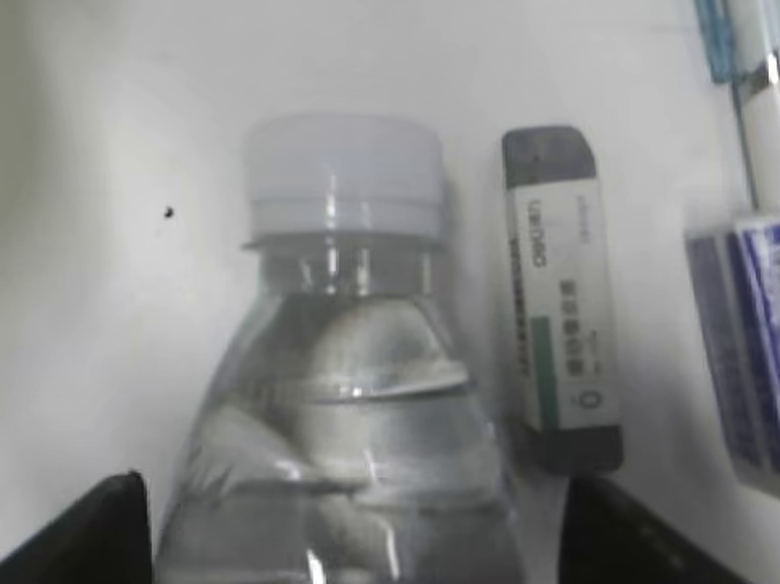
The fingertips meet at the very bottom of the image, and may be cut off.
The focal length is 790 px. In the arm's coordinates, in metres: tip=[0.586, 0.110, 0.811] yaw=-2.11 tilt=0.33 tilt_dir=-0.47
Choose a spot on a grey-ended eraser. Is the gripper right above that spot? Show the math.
Grey-ended eraser: at (561, 323)
Spot straight below the gripper: (356, 486)
Offset right in the image: about 0.038 m
Offset up in the image: about 0.033 m
Image right, in the arm's axes = (cos(yaw), sin(yaw)) = (cos(-2.11), sin(-2.11)) = (-0.513, -0.858)
Image up, in the arm's axes = (-sin(yaw), cos(yaw)) = (0.858, -0.513)
Move = offset right * image right + offset up * image up = 0.038 * (-0.513, -0.858) + 0.033 * (0.858, -0.513) = (0.009, -0.050) m
New position = tip + move = (0.586, 0.110) + (0.009, -0.050) = (0.595, 0.060) m
Distance to move = sqrt(0.009^2 + (-0.050)^2) = 0.051 m
Lined up (within 0.02 m)? 0.051 >= 0.02, so no
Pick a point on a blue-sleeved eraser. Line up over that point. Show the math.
Blue-sleeved eraser: at (772, 357)
Spot straight below the gripper: (356, 486)
Offset right in the image: about 0.073 m
Offset up in the image: about 0.028 m
Image right, in the arm's axes = (cos(yaw), sin(yaw)) = (cos(-2.11), sin(-2.11)) = (-0.513, -0.858)
Image up, in the arm's axes = (-sin(yaw), cos(yaw)) = (0.858, -0.513)
Move = offset right * image right + offset up * image up = 0.073 * (-0.513, -0.858) + 0.028 * (0.858, -0.513) = (-0.013, -0.077) m
New position = tip + move = (0.586, 0.110) + (-0.013, -0.077) = (0.573, 0.033) m
Distance to move = sqrt((-0.013)^2 + (-0.077)^2) = 0.078 m
Already lined up (within 0.02 m)? 0.078 >= 0.02, so no
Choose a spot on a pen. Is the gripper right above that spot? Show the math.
Pen: at (766, 57)
Spot straight below the gripper: (356, 486)
Offset right in the image: about 0.078 m
Offset up in the image: about 0.084 m
Image right, in the arm's axes = (cos(yaw), sin(yaw)) = (cos(-2.11), sin(-2.11)) = (-0.513, -0.858)
Image up, in the arm's axes = (-sin(yaw), cos(yaw)) = (0.858, -0.513)
Move = offset right * image right + offset up * image up = 0.078 * (-0.513, -0.858) + 0.084 * (0.858, -0.513) = (0.032, -0.110) m
New position = tip + move = (0.586, 0.110) + (0.032, -0.110) = (0.618, 0.000) m
Distance to move = sqrt(0.032^2 + (-0.110)^2) = 0.115 m
Lined up (within 0.02 m)? 0.115 >= 0.02, so no
